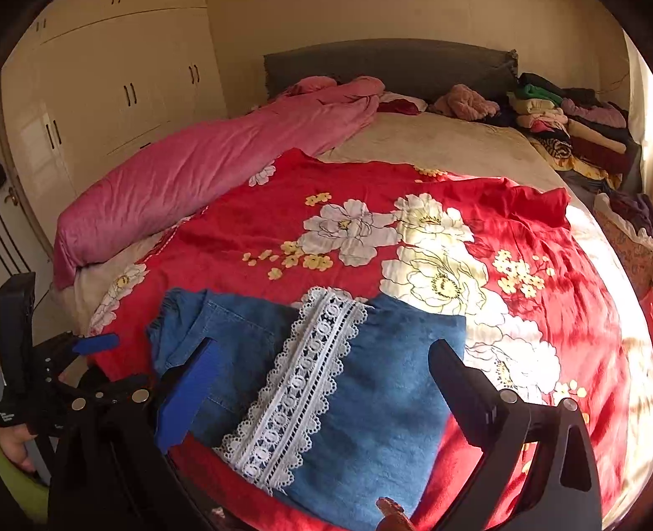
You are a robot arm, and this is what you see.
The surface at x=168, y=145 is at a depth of 0.52 m.
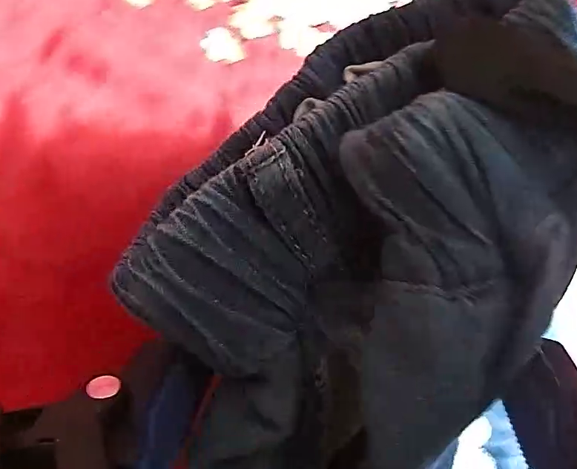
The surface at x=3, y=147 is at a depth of 0.14 m.
